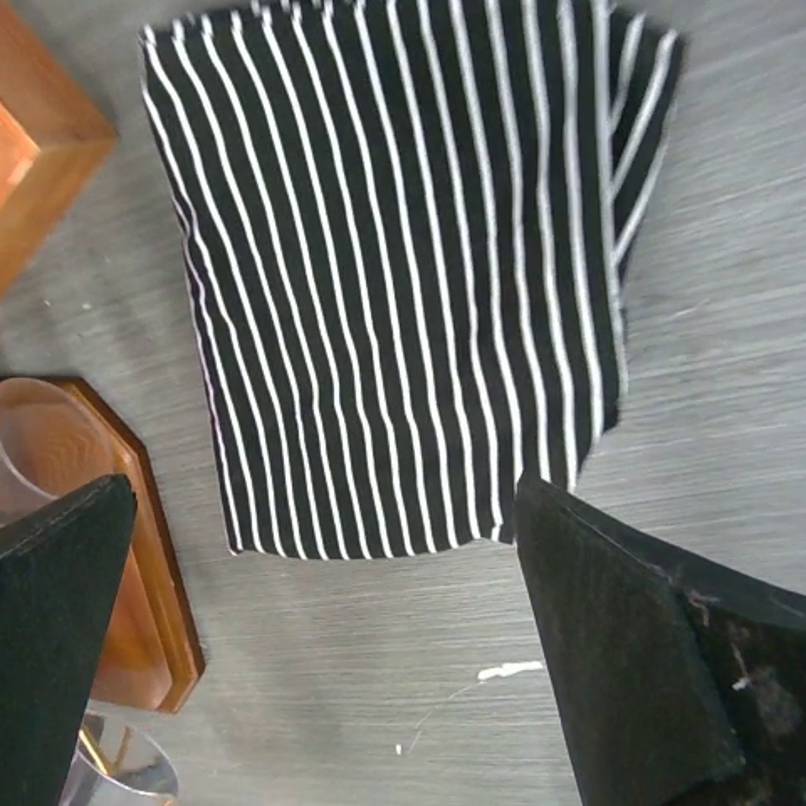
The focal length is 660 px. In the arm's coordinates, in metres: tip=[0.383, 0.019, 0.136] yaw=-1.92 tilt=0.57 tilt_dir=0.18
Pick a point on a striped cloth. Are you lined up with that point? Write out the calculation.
Striped cloth: at (412, 180)
Where the gripper would land: (418, 348)
Gap right in the picture ~ -0.005 m
Gap up in the picture ~ 0.060 m
Picture right, in the arm's axes = (cos(yaw), sin(yaw)) = (cos(-1.92), sin(-1.92)) = (-0.342, -0.940)
Picture up, in the arm's axes = (-sin(yaw), cos(yaw)) = (0.940, -0.342)
Move = gap right * picture right + gap up * picture up = -0.005 * (-0.342, -0.940) + 0.060 * (0.940, -0.342) = (0.058, -0.016) m
Goal = tip + move = (0.383, 0.019) + (0.058, -0.016) = (0.441, 0.003) m
Distance to move = sqrt(0.058**2 + (-0.016)**2) = 0.060 m
Lined up (within 0.02 m)? 0.060 >= 0.02, so no
